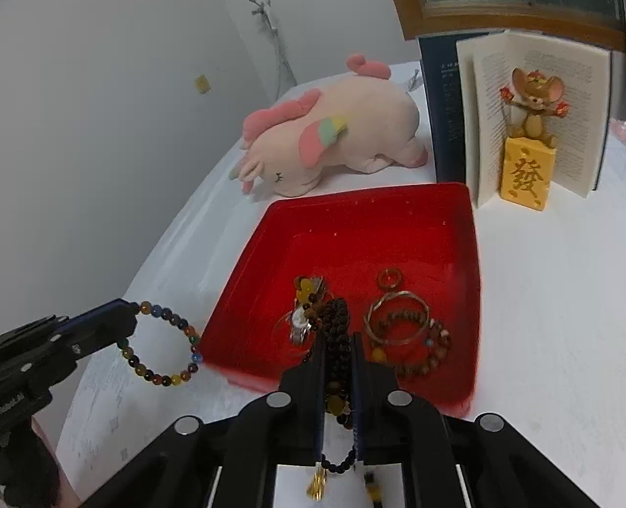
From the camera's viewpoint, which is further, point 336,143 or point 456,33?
point 336,143

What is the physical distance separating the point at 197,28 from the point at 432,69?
5.324 ft

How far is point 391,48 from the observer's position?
55.16 inches

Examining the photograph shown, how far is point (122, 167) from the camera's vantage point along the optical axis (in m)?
1.05

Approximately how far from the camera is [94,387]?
1.308 feet

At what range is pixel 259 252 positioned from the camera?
0.37 m

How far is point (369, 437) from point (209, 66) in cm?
179.8

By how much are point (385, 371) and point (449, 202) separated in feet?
0.89

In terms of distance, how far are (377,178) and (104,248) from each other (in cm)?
110.6

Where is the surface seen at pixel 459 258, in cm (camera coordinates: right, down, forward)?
(16.1, 0.4, 30.4)

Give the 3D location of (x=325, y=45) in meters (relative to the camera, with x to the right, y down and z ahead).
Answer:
(0.051, -1.245, 1.470)

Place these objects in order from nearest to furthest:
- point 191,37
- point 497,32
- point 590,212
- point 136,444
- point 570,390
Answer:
1. point 570,390
2. point 497,32
3. point 590,212
4. point 136,444
5. point 191,37

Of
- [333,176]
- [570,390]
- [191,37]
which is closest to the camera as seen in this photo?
[570,390]

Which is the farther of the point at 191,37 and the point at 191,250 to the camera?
the point at 191,37

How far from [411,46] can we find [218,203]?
5.000 feet

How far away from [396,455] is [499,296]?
252 millimetres

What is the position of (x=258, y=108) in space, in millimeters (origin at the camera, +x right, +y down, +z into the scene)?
(-364, -940, 1761)

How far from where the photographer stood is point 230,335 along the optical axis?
1.043 ft

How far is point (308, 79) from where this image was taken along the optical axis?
1.67 meters

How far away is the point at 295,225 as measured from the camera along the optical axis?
0.42m

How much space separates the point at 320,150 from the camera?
39.7 centimetres

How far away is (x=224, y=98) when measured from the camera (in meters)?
1.50
